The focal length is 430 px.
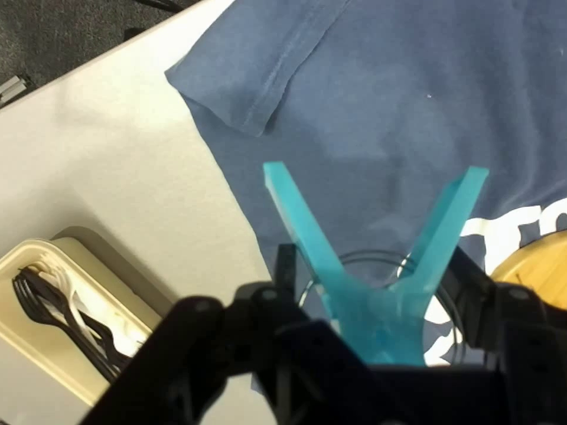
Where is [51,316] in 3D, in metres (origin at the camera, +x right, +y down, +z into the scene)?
(-0.249, 0.111, 0.464)

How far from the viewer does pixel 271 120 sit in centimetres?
33.8

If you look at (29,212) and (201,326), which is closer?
(201,326)

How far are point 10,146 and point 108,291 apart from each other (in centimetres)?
15.8

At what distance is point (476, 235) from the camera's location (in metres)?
0.367

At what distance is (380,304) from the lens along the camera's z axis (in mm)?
135

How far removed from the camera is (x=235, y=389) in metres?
0.526

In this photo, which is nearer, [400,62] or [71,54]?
[400,62]

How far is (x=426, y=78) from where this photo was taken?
30.9cm

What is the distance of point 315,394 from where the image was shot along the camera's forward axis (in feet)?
0.274

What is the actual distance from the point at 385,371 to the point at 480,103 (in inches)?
10.74

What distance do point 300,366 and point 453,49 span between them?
277mm

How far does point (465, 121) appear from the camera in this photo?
12.64 inches

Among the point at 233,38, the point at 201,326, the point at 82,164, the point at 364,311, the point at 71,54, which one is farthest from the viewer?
the point at 71,54

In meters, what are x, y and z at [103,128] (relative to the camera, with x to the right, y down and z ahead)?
(-0.152, -0.071, 0.366)

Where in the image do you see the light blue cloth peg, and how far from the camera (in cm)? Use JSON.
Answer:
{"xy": [380, 321], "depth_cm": 13.3}

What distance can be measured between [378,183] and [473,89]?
97mm

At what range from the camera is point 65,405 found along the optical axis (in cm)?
59.6
